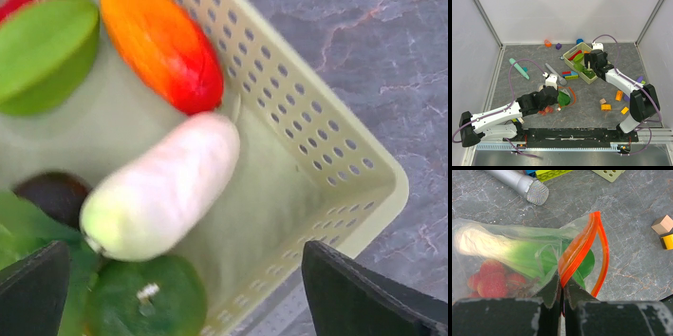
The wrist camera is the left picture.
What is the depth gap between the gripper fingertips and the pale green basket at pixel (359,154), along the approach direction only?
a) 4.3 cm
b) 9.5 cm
b
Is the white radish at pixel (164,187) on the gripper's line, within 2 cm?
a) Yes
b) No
b
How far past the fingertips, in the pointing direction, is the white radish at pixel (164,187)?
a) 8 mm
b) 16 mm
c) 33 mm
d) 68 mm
d
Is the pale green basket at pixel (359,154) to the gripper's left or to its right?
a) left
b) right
b
